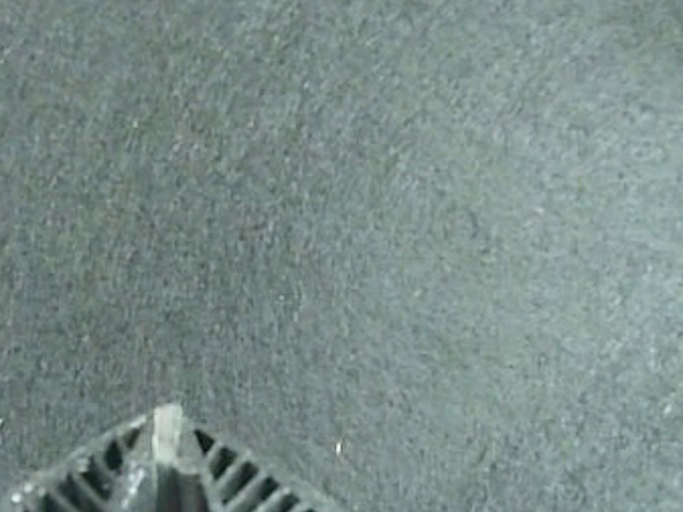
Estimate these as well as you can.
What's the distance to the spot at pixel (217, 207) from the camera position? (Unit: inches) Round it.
7 inches

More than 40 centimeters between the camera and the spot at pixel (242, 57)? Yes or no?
no

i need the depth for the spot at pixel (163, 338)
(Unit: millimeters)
162 millimeters

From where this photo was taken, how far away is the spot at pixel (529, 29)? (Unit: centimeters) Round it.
20 centimeters

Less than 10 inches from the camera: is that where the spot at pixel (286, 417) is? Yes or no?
yes

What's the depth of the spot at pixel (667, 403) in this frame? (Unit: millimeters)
170 millimeters

